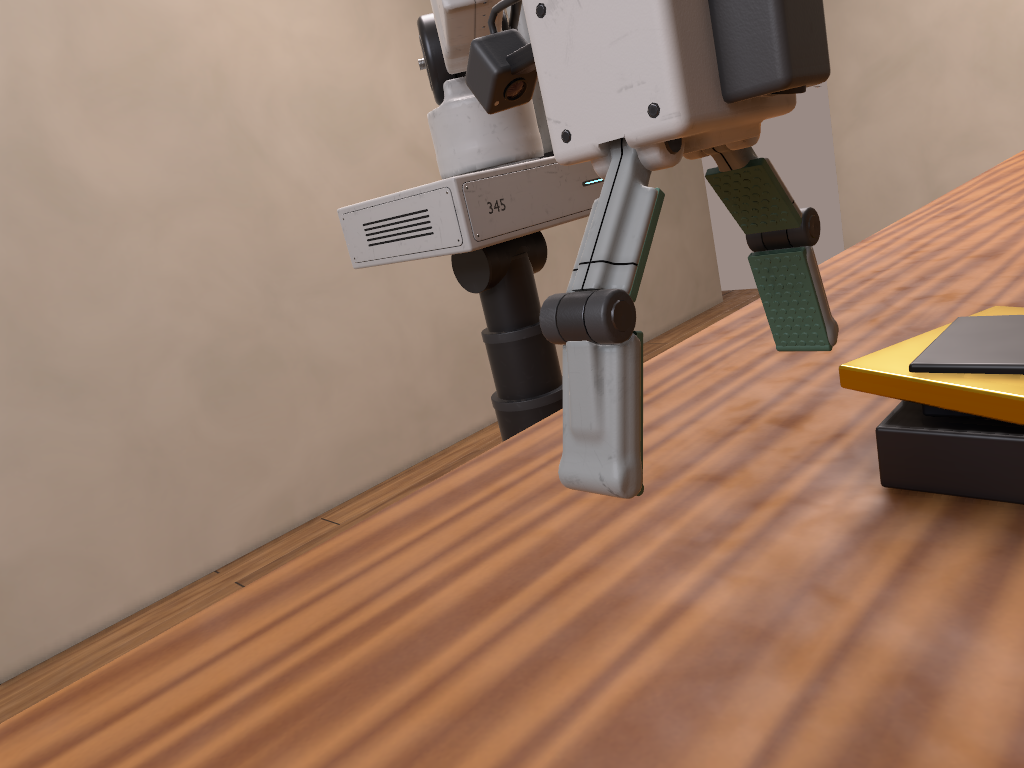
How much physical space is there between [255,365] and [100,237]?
1.860 ft

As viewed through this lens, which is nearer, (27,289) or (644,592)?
(644,592)

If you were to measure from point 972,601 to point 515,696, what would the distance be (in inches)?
6.24

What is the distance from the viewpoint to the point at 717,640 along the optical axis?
9.99 inches

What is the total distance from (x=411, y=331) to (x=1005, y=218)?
6.911ft

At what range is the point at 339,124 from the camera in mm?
2497

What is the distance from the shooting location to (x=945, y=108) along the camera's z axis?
317.7cm

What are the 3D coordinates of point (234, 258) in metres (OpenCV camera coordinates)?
(-0.869, -0.393, 2.257)

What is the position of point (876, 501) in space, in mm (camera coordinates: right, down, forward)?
(161, 52, 318)

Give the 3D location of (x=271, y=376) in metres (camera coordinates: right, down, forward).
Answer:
(-0.786, -0.024, 2.353)

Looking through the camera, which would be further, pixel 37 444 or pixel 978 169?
pixel 978 169

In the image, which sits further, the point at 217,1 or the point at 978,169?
the point at 978,169

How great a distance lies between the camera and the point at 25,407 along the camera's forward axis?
1886mm

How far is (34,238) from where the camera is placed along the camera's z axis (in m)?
1.888

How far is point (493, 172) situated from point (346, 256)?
164.6cm

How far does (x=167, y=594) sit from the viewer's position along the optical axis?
214.8cm

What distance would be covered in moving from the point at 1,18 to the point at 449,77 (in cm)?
150.0

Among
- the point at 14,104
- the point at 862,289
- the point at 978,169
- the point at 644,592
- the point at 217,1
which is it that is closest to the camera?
the point at 644,592

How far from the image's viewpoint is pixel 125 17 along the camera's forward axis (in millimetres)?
2021

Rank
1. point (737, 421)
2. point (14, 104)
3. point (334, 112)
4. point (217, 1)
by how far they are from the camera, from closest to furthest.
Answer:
point (737, 421), point (14, 104), point (217, 1), point (334, 112)

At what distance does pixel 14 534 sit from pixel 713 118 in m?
2.198

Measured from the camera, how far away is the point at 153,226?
2089 mm

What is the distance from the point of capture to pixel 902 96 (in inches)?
128.89
